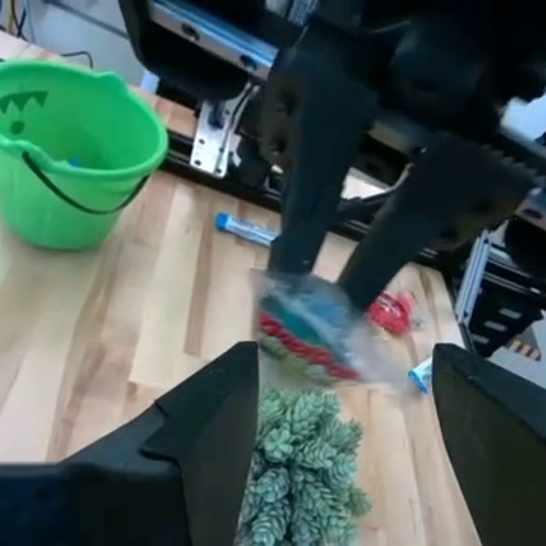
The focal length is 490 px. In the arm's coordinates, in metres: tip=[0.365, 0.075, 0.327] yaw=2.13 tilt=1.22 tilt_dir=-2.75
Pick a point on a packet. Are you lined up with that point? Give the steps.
Packet: pixel (307, 326)
Going straight down, the gripper lands: below the picture
Error right in the picture ≈ -0.005 m
Error up in the picture ≈ 0.017 m
Picture right, in the arm's axes = (cos(yaw), sin(yaw)) = (cos(2.13), sin(2.13)) = (-0.531, 0.848)
Picture up, in the arm's axes = (-sin(yaw), cos(yaw)) = (-0.848, -0.531)
Move = error right × picture right + error up × picture up = -0.005 × (-0.531, 0.848) + 0.017 × (-0.848, -0.531) = (-0.012, -0.013) m
Target = tip + move = (0.365, 0.075) + (-0.012, -0.013) = (0.353, 0.062) m
Distance to move = √((-0.012)² + (-0.013)²) = 0.018 m
Lined up (within 0.02 m)? 0.018 < 0.02, so yes
